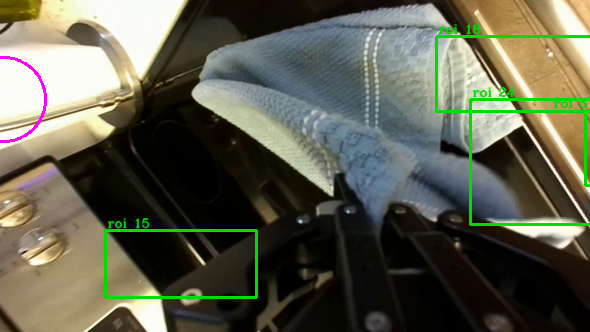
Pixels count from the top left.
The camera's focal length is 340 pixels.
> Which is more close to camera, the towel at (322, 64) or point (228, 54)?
the towel at (322, 64)
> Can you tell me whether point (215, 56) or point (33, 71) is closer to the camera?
point (215, 56)
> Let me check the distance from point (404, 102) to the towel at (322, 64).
80 millimetres
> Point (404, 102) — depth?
280 millimetres
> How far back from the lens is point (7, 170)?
565 millimetres
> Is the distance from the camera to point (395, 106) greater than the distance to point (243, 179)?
no
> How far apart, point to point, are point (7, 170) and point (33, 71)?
232 millimetres
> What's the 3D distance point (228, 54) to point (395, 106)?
181 millimetres
